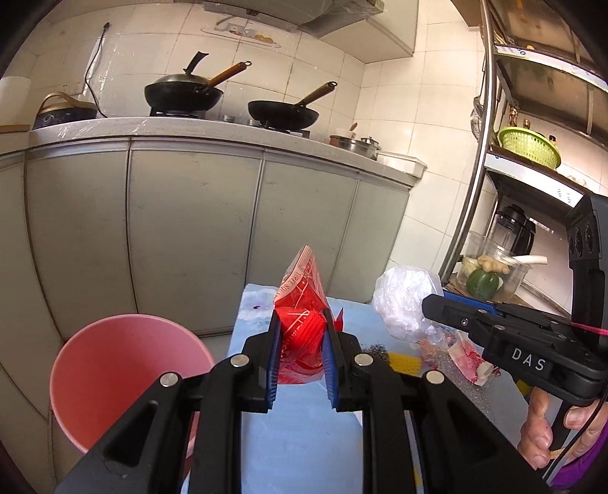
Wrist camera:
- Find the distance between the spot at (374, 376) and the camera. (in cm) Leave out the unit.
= 6.6
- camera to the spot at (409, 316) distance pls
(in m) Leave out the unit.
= 0.164
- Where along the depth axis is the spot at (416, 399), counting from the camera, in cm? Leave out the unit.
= 6.0
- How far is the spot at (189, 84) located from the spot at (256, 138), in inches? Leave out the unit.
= 13.7
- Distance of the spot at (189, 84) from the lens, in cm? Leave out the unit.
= 56.0
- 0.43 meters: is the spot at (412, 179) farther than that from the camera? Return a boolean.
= True
